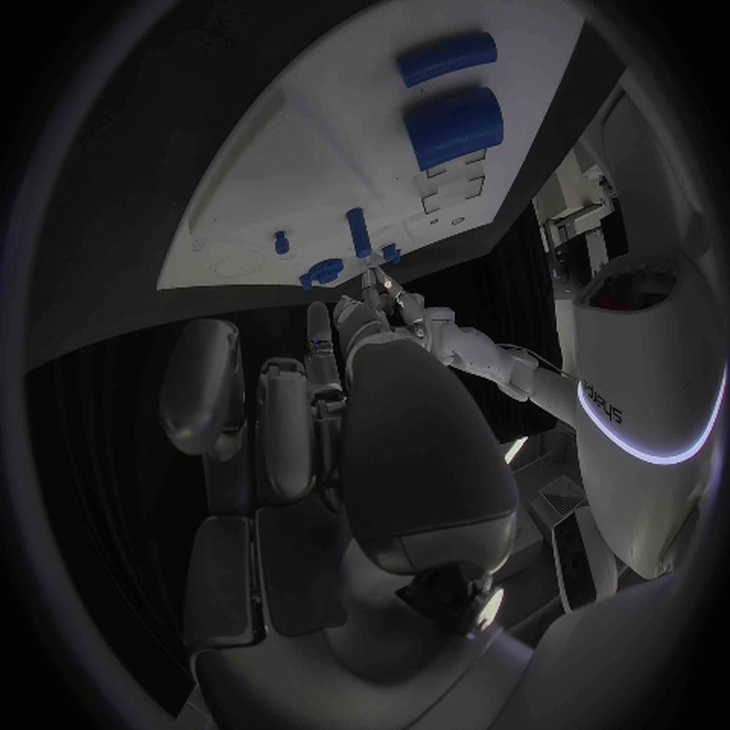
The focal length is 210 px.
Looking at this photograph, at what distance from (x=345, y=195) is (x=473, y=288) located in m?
1.327

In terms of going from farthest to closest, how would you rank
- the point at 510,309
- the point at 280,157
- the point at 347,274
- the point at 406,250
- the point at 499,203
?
the point at 510,309, the point at 347,274, the point at 406,250, the point at 499,203, the point at 280,157

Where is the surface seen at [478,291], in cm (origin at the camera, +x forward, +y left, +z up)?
(119.0, -78.8, 38.7)

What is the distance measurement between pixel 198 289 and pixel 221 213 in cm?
17.0

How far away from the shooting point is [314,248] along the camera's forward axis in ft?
0.861

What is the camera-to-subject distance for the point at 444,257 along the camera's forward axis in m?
0.563

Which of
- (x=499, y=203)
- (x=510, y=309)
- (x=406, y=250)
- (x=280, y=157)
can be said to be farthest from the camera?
(x=510, y=309)

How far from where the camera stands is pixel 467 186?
0.162 metres

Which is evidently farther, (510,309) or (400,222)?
(510,309)

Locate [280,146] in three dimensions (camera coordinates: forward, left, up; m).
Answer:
(0.085, 0.044, 0.098)

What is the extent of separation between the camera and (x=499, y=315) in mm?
1164

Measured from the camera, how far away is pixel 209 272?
7.81 inches

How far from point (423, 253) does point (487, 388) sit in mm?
1080

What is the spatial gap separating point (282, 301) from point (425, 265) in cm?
43.6

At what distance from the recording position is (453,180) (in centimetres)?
15.4

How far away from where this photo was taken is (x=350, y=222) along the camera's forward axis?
0.586ft

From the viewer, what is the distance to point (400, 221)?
25.7cm

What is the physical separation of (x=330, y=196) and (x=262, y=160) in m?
0.070

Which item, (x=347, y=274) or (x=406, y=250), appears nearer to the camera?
(x=406, y=250)

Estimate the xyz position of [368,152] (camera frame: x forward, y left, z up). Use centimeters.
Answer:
(12.6, -0.7, 13.0)

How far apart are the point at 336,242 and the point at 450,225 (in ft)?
0.642

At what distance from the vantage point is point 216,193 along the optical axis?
9.3cm

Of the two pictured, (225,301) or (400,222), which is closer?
(400,222)
